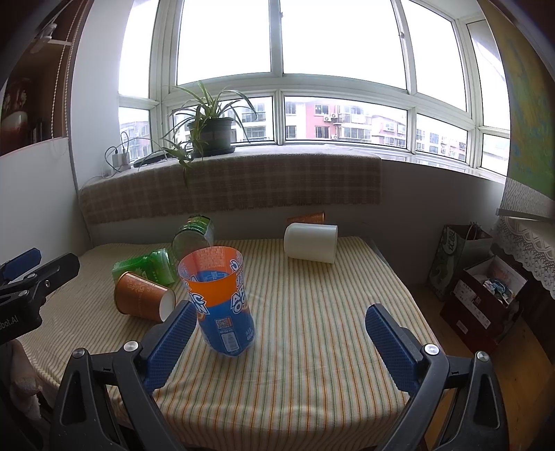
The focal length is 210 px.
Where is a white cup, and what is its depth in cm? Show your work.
Position in the image: (310, 242)
Endpoints: (283, 239), (336, 244)
Size in pixels = √((336 - 283)² + (244 - 239)²) = 53 px
Physical size ≈ 9.9 cm
Distance = focal length × physical size / size in pixels = 210 × 9.9 / 53 = 39.2 cm
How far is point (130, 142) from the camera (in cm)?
81.9
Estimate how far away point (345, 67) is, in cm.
96.2
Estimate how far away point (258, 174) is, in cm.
49.0
